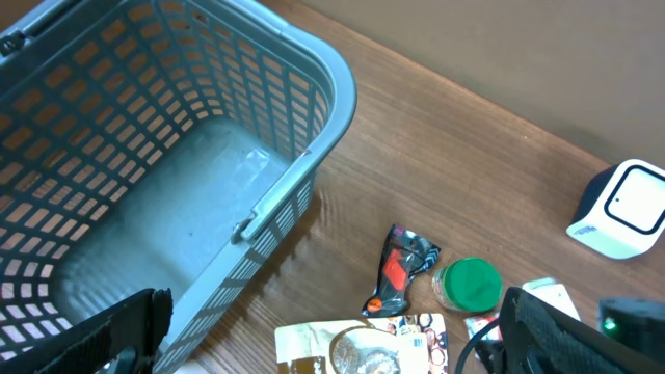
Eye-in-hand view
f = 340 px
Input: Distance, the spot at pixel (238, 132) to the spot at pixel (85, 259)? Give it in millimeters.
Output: 293 millimetres.
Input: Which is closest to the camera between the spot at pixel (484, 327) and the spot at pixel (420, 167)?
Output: The spot at pixel (484, 327).
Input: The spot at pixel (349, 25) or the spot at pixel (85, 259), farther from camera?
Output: The spot at pixel (349, 25).
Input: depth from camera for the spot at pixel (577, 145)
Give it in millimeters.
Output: 588 millimetres.
